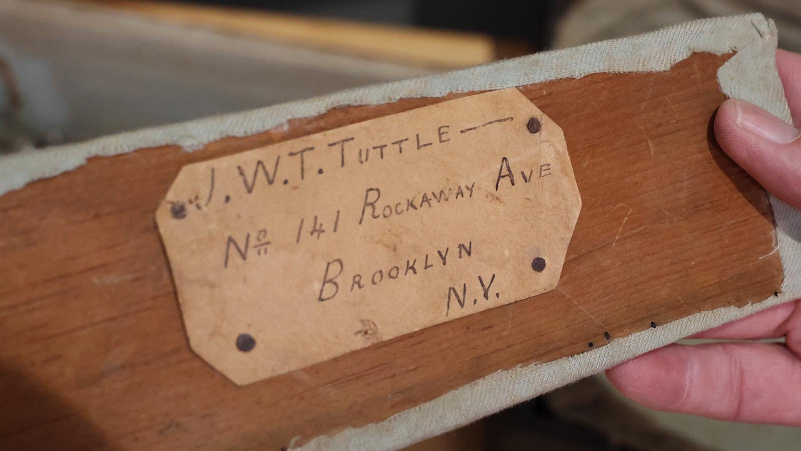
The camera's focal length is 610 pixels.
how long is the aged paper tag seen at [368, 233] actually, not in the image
That's around 92mm.
